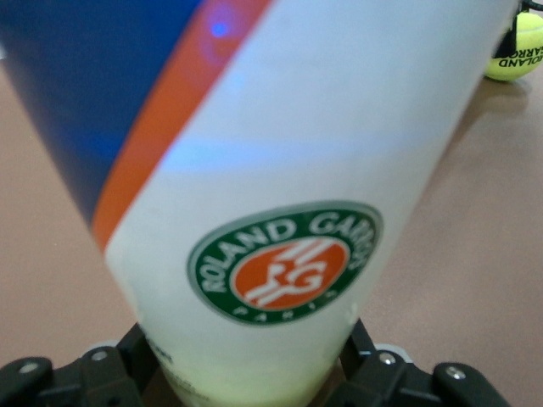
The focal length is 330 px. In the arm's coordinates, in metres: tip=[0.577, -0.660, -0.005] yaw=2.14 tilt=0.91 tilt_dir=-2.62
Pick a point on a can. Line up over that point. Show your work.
Can: at (254, 195)
Spot straight below the gripper: (253, 331)
Offset right in the image ≈ 0.000 m
Offset up in the image ≈ -0.035 m, ignoring height (the point only appears above the landing spot because of the viewpoint)
Image right, in the arm's axes = (cos(yaw), sin(yaw)) = (cos(2.14), sin(2.14)) = (-0.539, 0.842)
Image up, in the arm's axes = (-sin(yaw), cos(yaw)) = (-0.842, -0.539)
Move = offset right * image right + offset up * image up = 0.000 * (-0.539, 0.842) + (-0.035) * (-0.842, -0.539) = (0.029, 0.019) m
Target = tip + move = (0.577, -0.660) + (0.029, 0.019) = (0.606, -0.641) m
Distance to move = sqrt(0.029^2 + 0.019^2) = 0.035 m
Lined up before the move (within 0.02 m)? 0.035 >= 0.02, so no
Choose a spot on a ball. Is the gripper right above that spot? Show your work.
Ball: at (515, 58)
Spot straight below the gripper: (253, 331)
Offset right in the image ≈ 0.267 m
Offset up in the image ≈ 0.284 m
Image right, in the arm's axes = (cos(yaw), sin(yaw)) = (cos(2.14), sin(2.14)) = (-0.539, 0.842)
Image up, in the arm's axes = (-sin(yaw), cos(yaw)) = (-0.842, -0.539)
Move = offset right * image right + offset up * image up = 0.267 * (-0.539, 0.842) + 0.284 * (-0.842, -0.539) = (-0.383, 0.072) m
Target = tip + move = (0.577, -0.660) + (-0.383, 0.072) = (0.194, -0.588) m
Distance to move = sqrt((-0.383)^2 + 0.072^2) = 0.390 m
Lined up (within 0.02 m)? 0.390 >= 0.02, so no
